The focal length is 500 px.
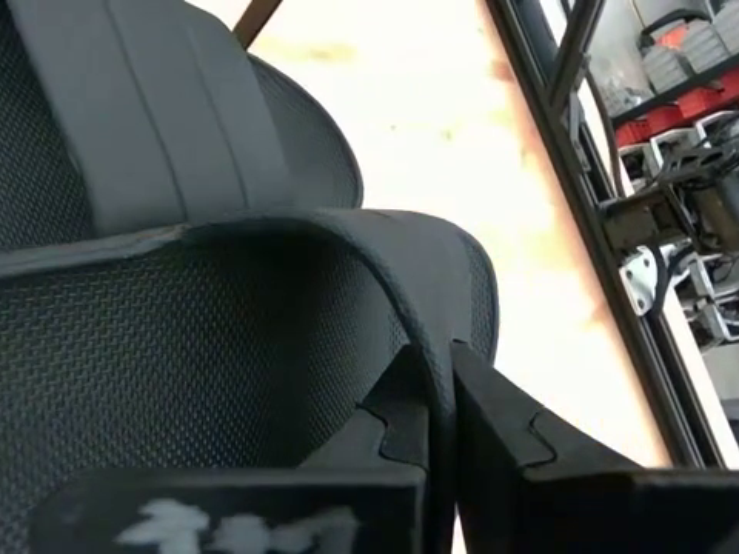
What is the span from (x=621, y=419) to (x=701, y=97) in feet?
7.298

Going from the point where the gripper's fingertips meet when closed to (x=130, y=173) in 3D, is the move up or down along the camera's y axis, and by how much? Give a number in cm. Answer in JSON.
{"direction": "up", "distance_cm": 4.9}

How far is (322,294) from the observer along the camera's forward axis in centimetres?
14.0

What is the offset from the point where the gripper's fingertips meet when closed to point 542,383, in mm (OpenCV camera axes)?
(120, 63, 271)

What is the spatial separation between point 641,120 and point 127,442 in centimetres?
265.9

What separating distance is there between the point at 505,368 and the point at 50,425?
0.986ft

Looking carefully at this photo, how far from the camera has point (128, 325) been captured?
119 mm

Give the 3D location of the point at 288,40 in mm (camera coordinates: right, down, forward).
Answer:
(-51, -150, 319)

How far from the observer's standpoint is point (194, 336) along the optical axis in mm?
124

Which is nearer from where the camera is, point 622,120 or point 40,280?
point 40,280

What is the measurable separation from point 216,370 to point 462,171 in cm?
31.4

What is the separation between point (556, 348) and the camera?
1.335ft

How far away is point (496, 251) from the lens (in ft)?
1.295

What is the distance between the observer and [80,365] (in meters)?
0.115

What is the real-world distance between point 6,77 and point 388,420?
0.162 m

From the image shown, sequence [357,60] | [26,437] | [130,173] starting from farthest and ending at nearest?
[357,60] → [130,173] → [26,437]

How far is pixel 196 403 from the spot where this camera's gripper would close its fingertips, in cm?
5.9

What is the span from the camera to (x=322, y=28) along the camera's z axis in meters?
0.344

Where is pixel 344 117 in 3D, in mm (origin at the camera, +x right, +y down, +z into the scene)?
(-16, -105, 331)

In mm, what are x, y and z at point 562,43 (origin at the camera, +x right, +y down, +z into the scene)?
(185, -222, 469)

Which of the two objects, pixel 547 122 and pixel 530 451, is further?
pixel 547 122

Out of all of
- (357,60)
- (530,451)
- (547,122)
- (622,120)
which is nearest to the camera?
(530,451)

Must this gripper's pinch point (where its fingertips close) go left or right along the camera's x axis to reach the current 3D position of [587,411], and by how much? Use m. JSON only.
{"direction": "right", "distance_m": 0.168}

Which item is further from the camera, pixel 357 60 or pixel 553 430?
pixel 357 60

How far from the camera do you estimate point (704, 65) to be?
7.057 ft

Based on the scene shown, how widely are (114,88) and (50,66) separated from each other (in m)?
0.016

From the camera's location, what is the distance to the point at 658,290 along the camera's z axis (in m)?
0.488
